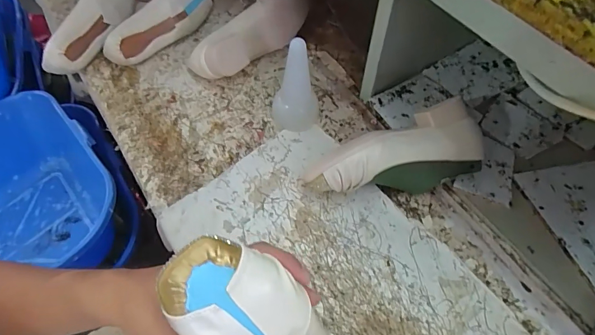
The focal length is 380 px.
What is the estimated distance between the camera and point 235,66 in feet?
1.849

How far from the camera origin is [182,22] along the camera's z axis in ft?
2.077

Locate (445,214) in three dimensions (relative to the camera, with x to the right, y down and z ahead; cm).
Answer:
(18.9, 5.9, 48.9)

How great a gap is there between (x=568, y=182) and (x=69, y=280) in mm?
579

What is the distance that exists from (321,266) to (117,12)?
0.539 m

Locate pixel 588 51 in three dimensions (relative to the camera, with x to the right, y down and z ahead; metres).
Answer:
(0.197, -0.079, 0.259)

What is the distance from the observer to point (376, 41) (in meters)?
0.489

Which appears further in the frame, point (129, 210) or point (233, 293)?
point (129, 210)

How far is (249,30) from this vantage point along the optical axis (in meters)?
0.598

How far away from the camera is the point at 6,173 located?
885mm

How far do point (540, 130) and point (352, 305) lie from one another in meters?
0.366

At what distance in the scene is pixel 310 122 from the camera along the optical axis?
556 mm

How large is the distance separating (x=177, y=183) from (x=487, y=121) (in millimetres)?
446

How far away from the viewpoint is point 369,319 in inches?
16.65

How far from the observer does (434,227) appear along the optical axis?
0.479 metres

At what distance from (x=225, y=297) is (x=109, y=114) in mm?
442

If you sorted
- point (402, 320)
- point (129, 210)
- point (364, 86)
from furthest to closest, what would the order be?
point (129, 210)
point (364, 86)
point (402, 320)

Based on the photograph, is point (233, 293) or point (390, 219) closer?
point (233, 293)

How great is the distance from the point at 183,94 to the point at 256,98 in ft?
0.379

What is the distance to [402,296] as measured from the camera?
1.423ft

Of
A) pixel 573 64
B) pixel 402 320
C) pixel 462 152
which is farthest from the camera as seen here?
pixel 462 152

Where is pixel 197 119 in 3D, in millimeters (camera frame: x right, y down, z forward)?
(-151, -72, 566)

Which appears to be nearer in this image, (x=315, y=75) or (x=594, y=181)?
(x=594, y=181)
